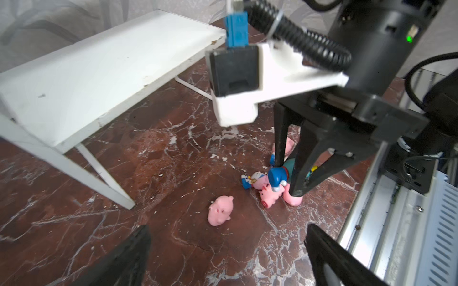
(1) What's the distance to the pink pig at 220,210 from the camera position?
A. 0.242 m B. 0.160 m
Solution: A
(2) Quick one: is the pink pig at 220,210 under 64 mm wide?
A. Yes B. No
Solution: A
